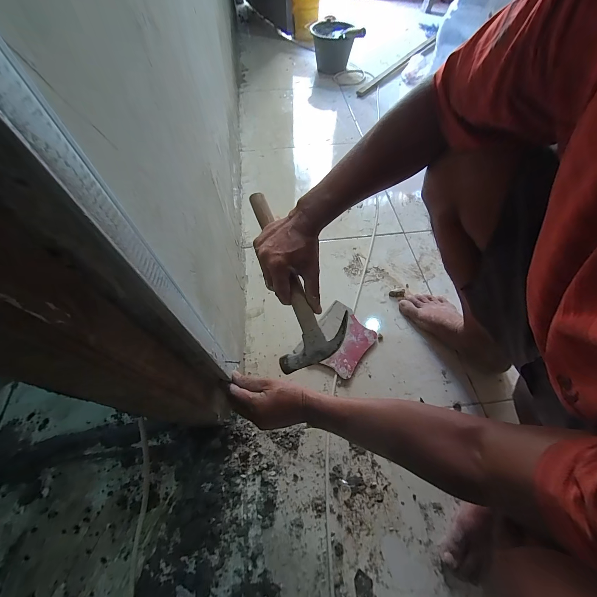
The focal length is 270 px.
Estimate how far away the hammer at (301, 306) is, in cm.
43.1
